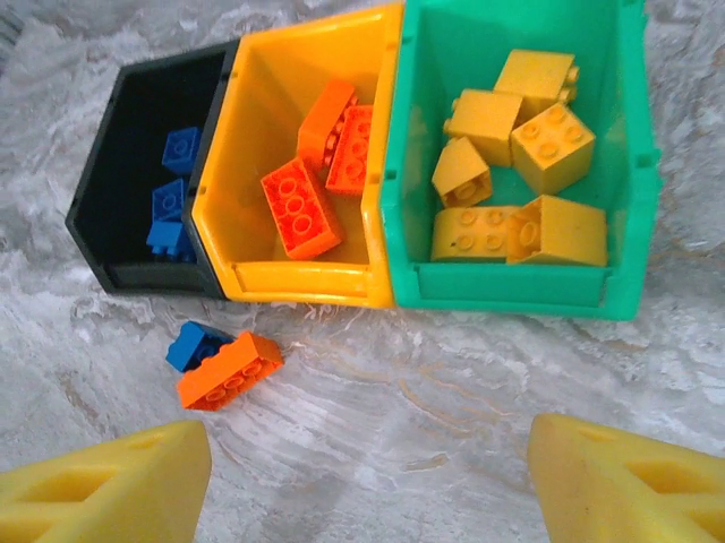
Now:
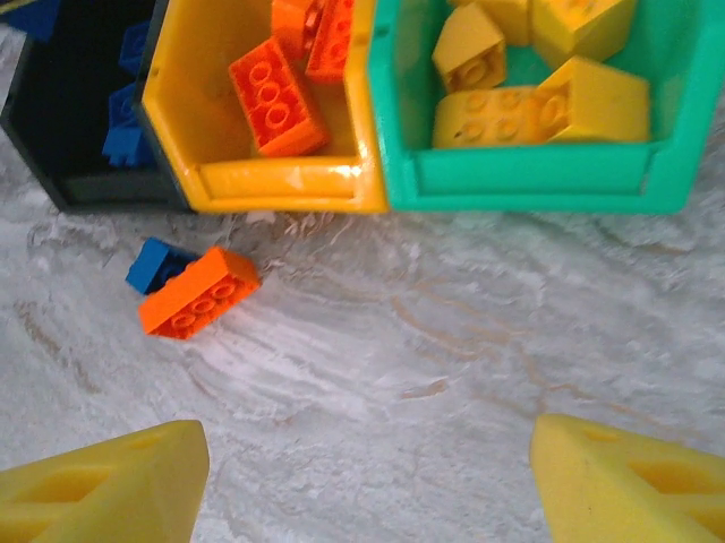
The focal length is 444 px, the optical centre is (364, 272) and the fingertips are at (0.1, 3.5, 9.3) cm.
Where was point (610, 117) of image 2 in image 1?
[573, 242]
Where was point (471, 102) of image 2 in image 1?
[464, 217]
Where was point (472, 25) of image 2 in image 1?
[464, 155]
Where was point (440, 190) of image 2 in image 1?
[438, 295]
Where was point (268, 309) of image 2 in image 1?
[290, 386]
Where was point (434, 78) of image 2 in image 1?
[433, 195]
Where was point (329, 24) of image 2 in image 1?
[344, 145]
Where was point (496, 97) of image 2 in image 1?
[484, 215]
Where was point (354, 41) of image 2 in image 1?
[369, 179]
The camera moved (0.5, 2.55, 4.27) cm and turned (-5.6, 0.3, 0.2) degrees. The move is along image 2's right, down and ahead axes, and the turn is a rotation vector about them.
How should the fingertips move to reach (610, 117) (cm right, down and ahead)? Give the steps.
Match in image 1: (573, 242)
Lens distortion: small
Without the rotation = (573, 242) rotated by (5.6, -0.3, -0.2) degrees = (572, 197)
Shift in y = 197 − 117 = 80 px
Pixels from centre = 197 − 272 = -75 px
Depth = (focal length × move down − pixels from centre × move ahead) ÷ shift = (444 × 2.55 − (-75) × 4.27) ÷ 80 = (1132.2 − (-320.25)) ÷ 80 = 1452.45 ÷ 80 = 18.2 cm
Right of the camera ≈ 10.3 cm
Down from the camera ≈ -6.4 cm
From the fingertips = (right, down, depth) − fingertips = (10.3, -6.4, 18.2) − (0.1, 3.5, 9.3) = (10.2, -9.9, 8.9) cm
Between the fingers? no
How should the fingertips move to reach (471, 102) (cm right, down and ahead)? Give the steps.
Match in image 1: (464, 217)
Lens distortion: small
Without the rotation = (464, 217) rotated by (5.6, -0.3, -0.2) degrees = (463, 172)
Shift in y = 172 − 102 = 70 px
Pixels from centre = 172 − 272 = -100 px
Depth = (focal length × move down − pixels from centre × move ahead) ÷ shift = (444 × 2.55 − (-100) × 4.27) ÷ 70 = (1132.2 − (-427)) ÷ 70 = 1559.2 ÷ 70 = 22.3 cm
Right of the camera = (x − centre x) × depth ÷ focal length = (471 − 364) × 22.3 ÷ 444 = 5.4 cm
Down from the camera = (y − centre y) × depth ÷ focal length = (102 − 272) × 22.3 ÷ 444 = -8.5 cm
From the fingertips = (right, down, depth) − fingertips = (5.4, -8.5, 22.3) − (0.1, 3.5, 9.3) = (5.3, -12.0, 13.0) cm
Between the fingers? no
